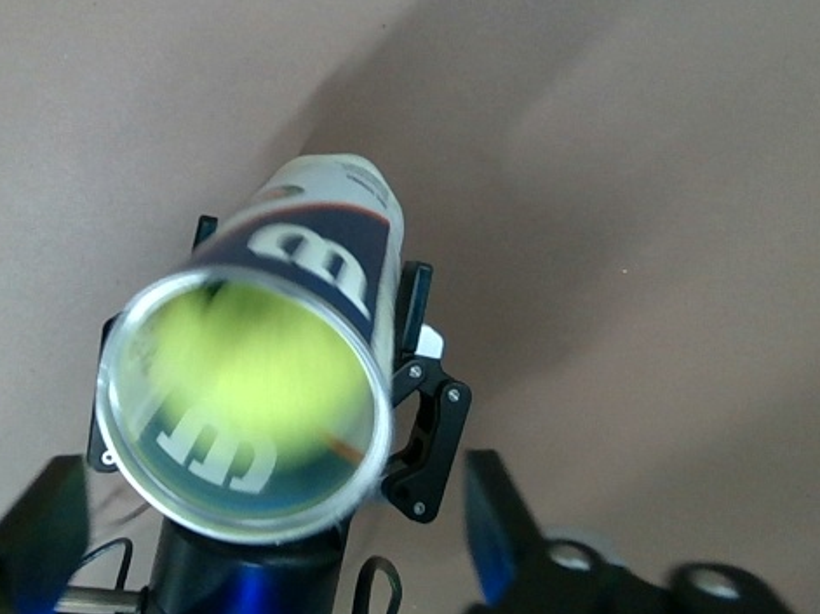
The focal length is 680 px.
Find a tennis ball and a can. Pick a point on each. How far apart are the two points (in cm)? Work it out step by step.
Tennis ball: pixel (242, 353), depth ≈ 18.4 cm
Can: pixel (315, 240), depth ≈ 18.4 cm
Gap in the image plane ≈ 3.7 cm
Depth gap = 18.4 − 18.4 = 0.0 cm
Straight-line distance = √(gap in the image plane² + depth gap²) = √(3.7² + 0.0²) = 3.7 cm
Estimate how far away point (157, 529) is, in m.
0.484
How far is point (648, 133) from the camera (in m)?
0.342
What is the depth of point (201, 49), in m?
0.339
